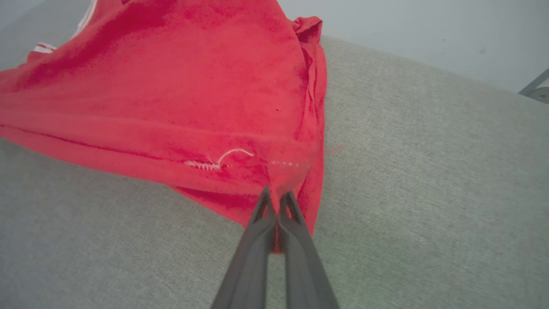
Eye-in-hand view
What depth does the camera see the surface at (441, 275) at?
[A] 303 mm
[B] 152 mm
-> B
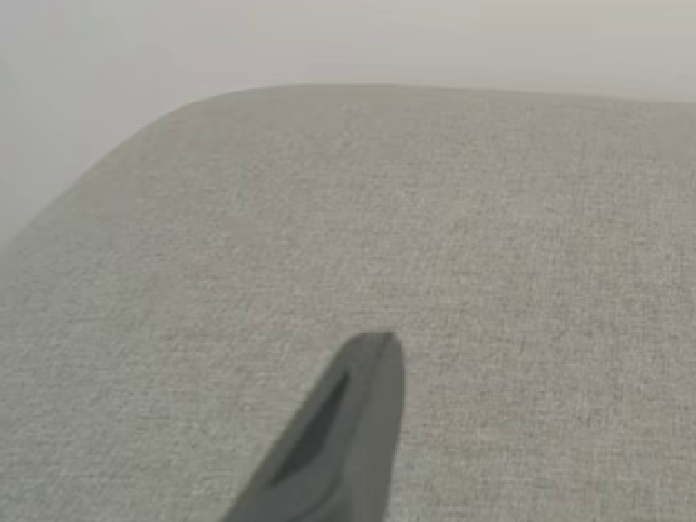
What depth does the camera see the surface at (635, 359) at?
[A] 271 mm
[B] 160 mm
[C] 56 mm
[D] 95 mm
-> A
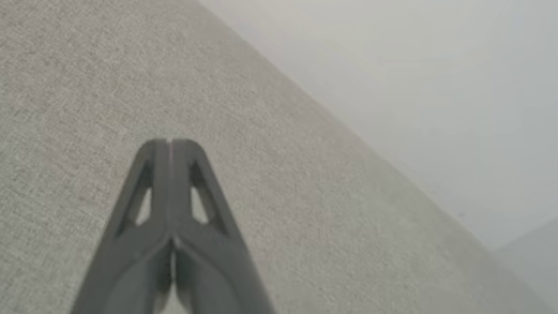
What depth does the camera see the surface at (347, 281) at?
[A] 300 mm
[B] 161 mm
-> A
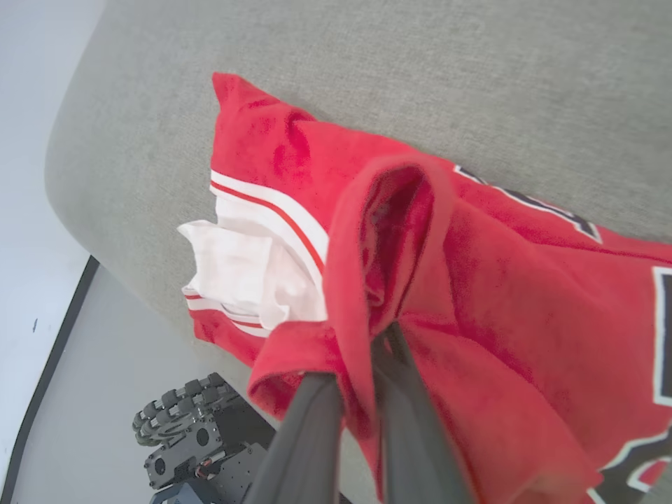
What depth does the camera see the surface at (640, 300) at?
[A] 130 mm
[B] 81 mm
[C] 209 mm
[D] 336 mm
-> A
